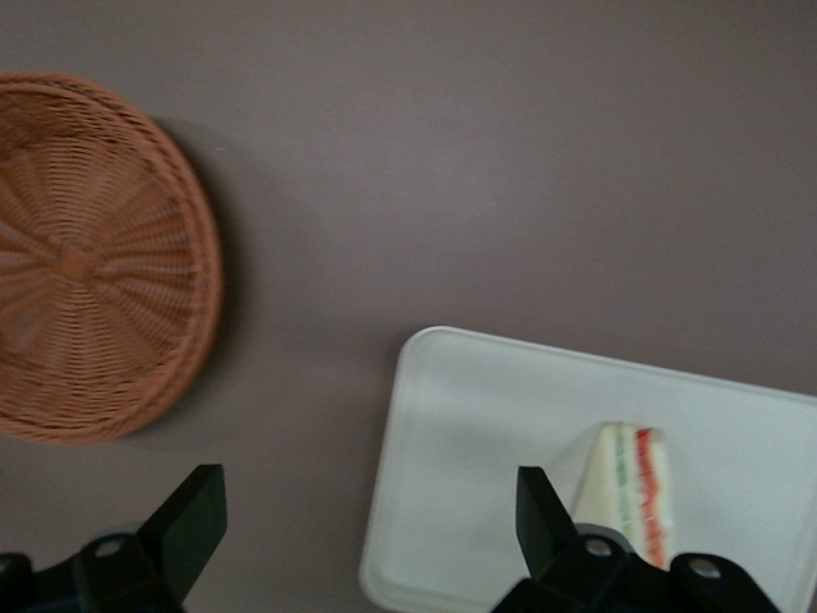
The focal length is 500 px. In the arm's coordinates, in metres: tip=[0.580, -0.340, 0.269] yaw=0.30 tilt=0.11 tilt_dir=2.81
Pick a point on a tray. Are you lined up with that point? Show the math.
Tray: at (460, 473)
Spot straight below the gripper: (423, 343)
Offset right in the image ≈ 0.030 m
Offset up in the image ≈ -0.116 m
Image right, in the arm's axes = (cos(yaw), sin(yaw)) = (cos(0.30), sin(0.30)) = (0.955, 0.296)
Image up, in the arm's axes = (-sin(yaw), cos(yaw)) = (-0.296, 0.955)
Move = offset right * image right + offset up * image up = 0.030 * (0.955, 0.296) + (-0.116) * (-0.296, 0.955) = (0.063, -0.102) m
New position = tip + move = (0.580, -0.340) + (0.063, -0.102) = (0.643, -0.442) m
Length of the move = sqrt(0.063^2 + (-0.102)^2) = 0.120 m
Lined up (within 0.02 m)? 0.120 >= 0.02, so no
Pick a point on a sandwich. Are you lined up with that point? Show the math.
Sandwich: at (628, 488)
Spot straight below the gripper: (423, 343)
Offset right in the image ≈ 0.169 m
Offset up in the image ≈ -0.118 m
Image right, in the arm's axes = (cos(yaw), sin(yaw)) = (cos(0.30), sin(0.30)) = (0.955, 0.296)
Image up, in the arm's axes = (-sin(yaw), cos(yaw)) = (-0.296, 0.955)
Move = offset right * image right + offset up * image up = 0.169 * (0.955, 0.296) + (-0.118) * (-0.296, 0.955) = (0.196, -0.063) m
New position = tip + move = (0.580, -0.340) + (0.196, -0.063) = (0.776, -0.403) m
Length of the move = sqrt(0.196^2 + (-0.063)^2) = 0.206 m
Lined up (within 0.02 m)? 0.206 >= 0.02, so no
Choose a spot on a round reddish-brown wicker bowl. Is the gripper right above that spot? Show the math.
Round reddish-brown wicker bowl: at (91, 254)
Spot straight below the gripper: (423, 343)
Offset right in the image ≈ -0.287 m
Offset up in the image ≈ 0.079 m
Image right, in the arm's axes = (cos(yaw), sin(yaw)) = (cos(0.30), sin(0.30)) = (0.955, 0.296)
Image up, in the arm's axes = (-sin(yaw), cos(yaw)) = (-0.296, 0.955)
Move = offset right * image right + offset up * image up = -0.287 * (0.955, 0.296) + 0.079 * (-0.296, 0.955) = (-0.297, -0.010) m
New position = tip + move = (0.580, -0.340) + (-0.297, -0.010) = (0.283, -0.350) m
Length of the move = sqrt((-0.297)^2 + (-0.010)^2) = 0.297 m
Lined up (within 0.02 m)? 0.297 >= 0.02, so no
